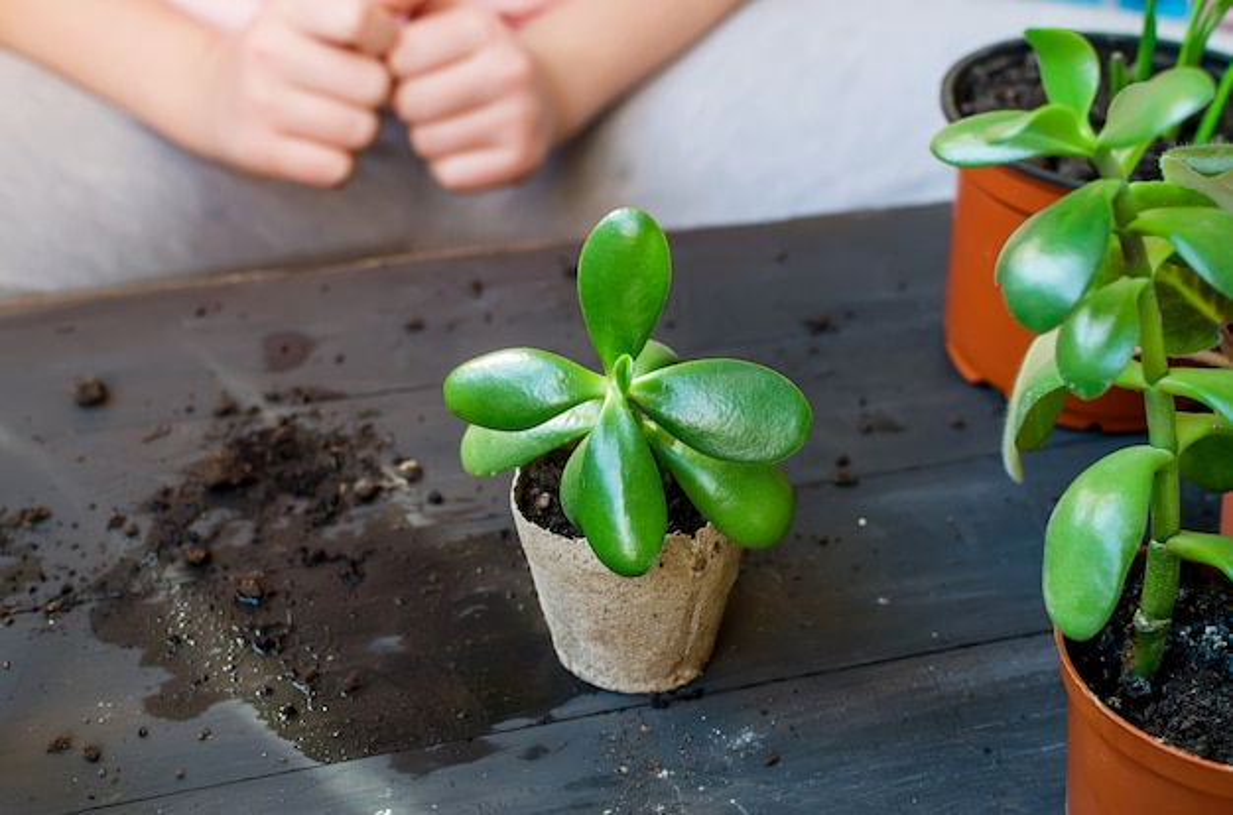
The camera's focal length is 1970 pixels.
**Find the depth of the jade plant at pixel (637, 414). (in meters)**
0.518 m.

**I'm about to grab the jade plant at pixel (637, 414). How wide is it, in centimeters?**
8.7 cm.

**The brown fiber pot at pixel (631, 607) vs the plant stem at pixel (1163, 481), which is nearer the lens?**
The plant stem.

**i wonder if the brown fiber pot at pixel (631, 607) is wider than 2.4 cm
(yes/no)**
Yes.

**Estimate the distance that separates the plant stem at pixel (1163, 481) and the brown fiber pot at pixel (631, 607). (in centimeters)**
15.4 cm.

